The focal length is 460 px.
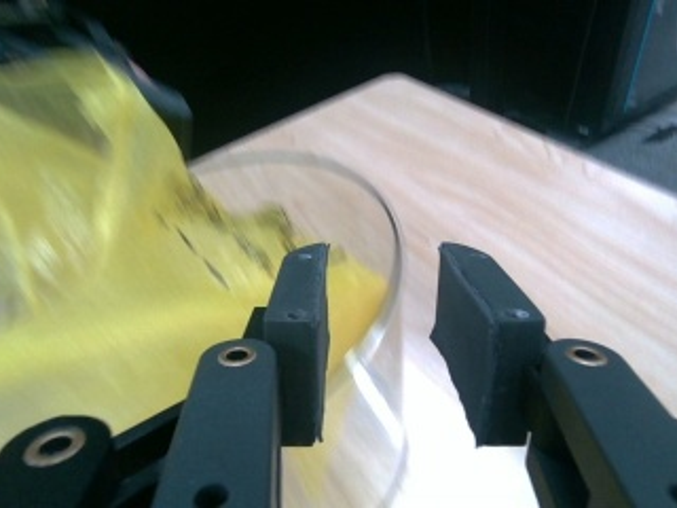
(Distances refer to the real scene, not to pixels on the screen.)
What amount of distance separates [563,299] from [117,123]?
0.997 ft

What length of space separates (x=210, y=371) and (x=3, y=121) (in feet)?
0.53

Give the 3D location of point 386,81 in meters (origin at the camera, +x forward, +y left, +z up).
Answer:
(0.639, -0.067, 0.240)

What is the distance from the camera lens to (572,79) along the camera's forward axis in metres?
1.28

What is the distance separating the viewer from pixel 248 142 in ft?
1.91

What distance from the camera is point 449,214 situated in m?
0.42

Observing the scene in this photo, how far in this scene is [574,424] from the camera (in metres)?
0.06

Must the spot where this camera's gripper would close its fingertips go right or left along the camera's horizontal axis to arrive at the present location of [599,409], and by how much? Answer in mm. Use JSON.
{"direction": "right", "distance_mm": 22}

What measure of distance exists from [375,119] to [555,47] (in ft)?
3.18

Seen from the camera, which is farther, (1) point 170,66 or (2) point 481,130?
(1) point 170,66

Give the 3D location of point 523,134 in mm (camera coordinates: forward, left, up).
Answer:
(489, -199, 128)

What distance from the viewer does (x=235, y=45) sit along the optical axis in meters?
1.06

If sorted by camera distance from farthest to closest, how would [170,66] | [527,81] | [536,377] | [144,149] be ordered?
[527,81]
[170,66]
[144,149]
[536,377]

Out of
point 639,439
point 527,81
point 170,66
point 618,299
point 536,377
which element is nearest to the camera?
point 639,439

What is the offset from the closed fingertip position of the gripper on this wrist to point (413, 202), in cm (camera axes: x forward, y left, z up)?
(32.8, -6.1, 5.6)

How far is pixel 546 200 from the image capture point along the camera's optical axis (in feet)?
1.34

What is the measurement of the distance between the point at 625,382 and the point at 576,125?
5.125 feet

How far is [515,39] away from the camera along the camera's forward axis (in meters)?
1.32

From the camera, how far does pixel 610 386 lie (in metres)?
0.06

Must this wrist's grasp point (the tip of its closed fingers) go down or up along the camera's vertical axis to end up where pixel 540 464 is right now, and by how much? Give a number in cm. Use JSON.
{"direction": "down", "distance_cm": 2.5}

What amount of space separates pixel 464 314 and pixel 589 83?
4.818 feet

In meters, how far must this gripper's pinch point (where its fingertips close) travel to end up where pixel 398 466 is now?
0.20

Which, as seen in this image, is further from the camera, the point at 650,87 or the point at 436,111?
the point at 650,87

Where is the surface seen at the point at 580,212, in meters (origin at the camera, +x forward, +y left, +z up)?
(0.390, -0.208, 0.035)

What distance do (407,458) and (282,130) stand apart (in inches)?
17.28

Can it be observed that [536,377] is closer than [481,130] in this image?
Yes

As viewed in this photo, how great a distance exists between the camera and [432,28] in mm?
1369
